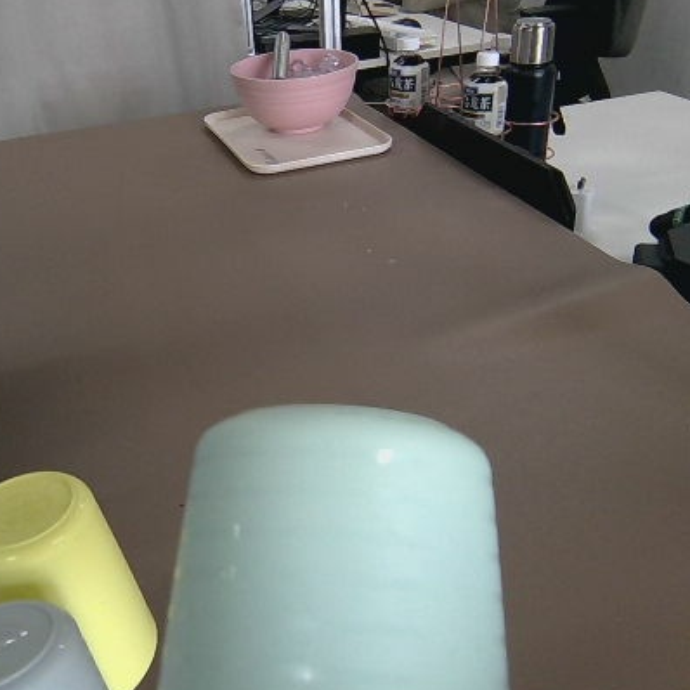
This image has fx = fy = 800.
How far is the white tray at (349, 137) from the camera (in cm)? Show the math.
Physical span ≈ 26.1 cm
Edge pixels: (220, 139), (390, 142)
Span in pixels = sqrt((390 - 220)^2 + (142 - 139)^2) = 170 px
Distance from the camera = focal length * physical span / span in pixels = 800 * 26.1 / 170 = 122.8 cm
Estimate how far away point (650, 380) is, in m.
0.622
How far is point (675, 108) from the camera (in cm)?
144.9
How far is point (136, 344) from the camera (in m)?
0.738
